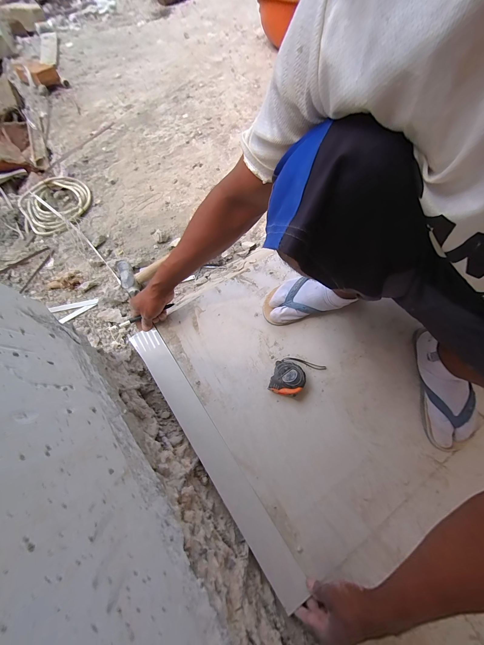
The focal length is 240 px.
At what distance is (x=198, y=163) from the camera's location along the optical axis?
0.896 meters

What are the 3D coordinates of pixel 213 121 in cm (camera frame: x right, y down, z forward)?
(-12.0, -85.4, 102.9)

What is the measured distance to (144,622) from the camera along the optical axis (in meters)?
0.173

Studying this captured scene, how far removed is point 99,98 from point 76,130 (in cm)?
28.0

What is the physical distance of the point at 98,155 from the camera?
37.73 inches

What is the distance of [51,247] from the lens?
75.2 centimetres

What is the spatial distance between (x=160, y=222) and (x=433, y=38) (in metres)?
0.759

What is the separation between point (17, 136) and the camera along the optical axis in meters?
1.038

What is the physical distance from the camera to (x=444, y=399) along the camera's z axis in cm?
50.7

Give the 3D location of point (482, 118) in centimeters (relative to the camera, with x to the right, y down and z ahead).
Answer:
(13.0, -11.0, 13.2)

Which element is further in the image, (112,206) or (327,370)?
(112,206)

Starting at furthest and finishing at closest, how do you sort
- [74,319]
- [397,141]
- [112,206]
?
[112,206]
[74,319]
[397,141]

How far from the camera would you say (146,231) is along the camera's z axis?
29.65 inches

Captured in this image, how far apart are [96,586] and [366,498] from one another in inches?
19.57

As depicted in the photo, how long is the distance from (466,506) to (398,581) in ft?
0.476

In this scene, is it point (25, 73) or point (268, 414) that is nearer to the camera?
point (268, 414)

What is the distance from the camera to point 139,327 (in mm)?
569

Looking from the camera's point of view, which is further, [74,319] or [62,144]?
[62,144]

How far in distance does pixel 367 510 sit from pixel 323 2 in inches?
26.35

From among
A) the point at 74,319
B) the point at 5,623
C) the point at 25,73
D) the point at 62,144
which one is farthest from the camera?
the point at 25,73

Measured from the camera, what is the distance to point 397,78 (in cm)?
13.2

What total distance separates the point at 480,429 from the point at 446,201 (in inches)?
23.97

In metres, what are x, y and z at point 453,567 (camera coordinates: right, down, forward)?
(0.254, 0.294, 0.291)
